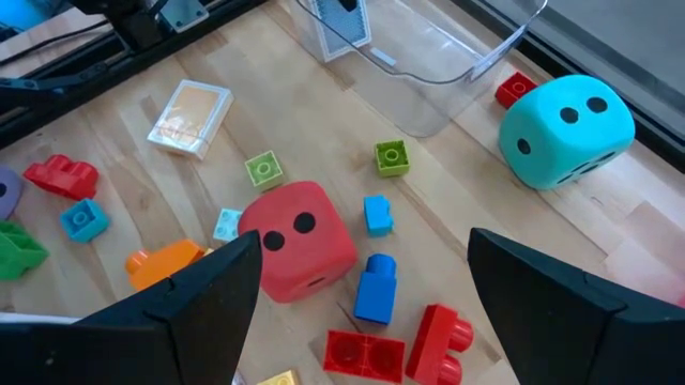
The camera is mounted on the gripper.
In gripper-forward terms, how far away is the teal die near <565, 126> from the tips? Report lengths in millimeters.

around 202 mm

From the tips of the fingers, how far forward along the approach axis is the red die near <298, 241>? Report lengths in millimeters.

around 146 mm

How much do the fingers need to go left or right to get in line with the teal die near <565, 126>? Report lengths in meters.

right by 0.182 m

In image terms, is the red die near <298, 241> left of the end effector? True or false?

true

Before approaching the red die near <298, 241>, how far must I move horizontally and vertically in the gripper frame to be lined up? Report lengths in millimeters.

left by 44 mm, down by 77 mm

